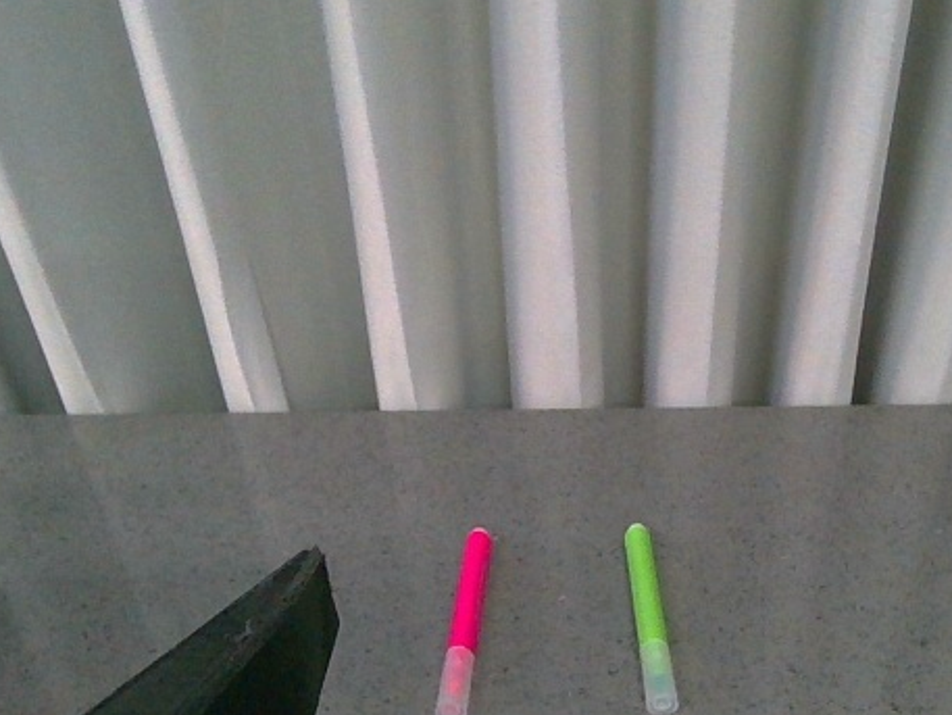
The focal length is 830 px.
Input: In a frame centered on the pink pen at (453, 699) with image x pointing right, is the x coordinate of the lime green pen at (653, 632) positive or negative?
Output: Positive.
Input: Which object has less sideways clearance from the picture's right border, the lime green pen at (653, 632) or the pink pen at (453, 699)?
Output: The lime green pen.
